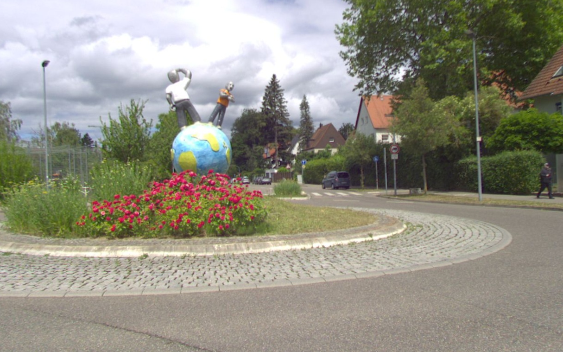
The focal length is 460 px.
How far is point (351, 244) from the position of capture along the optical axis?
30.8 ft

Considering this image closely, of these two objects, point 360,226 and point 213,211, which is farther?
point 360,226

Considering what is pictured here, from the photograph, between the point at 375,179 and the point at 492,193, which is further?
the point at 375,179

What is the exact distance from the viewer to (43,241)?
9396 mm

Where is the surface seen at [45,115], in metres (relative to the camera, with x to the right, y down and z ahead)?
(-14.08, -3.49, 27.30)

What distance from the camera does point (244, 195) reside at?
10.8m

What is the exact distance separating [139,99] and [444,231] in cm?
2624

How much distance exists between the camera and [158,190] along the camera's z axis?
10.9 m

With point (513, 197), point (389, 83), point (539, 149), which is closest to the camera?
point (513, 197)

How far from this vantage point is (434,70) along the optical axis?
34431mm

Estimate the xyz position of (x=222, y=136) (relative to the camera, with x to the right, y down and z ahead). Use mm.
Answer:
(-1786, -1150, 13796)

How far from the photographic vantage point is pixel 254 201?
1007 cm

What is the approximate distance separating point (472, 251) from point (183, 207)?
5717 millimetres

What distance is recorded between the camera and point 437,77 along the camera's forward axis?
3872 centimetres

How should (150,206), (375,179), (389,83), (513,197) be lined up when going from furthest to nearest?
(375,179) > (389,83) > (513,197) > (150,206)

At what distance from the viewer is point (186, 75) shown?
1407 centimetres

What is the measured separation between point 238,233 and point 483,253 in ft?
15.7

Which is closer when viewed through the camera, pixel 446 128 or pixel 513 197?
pixel 513 197

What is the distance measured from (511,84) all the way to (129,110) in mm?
30017

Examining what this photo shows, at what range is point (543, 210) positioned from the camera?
60.5ft

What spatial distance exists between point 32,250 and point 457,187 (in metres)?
28.3

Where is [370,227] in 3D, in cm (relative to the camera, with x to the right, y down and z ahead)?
(210, 118, 1092)

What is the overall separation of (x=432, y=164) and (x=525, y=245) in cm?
2586
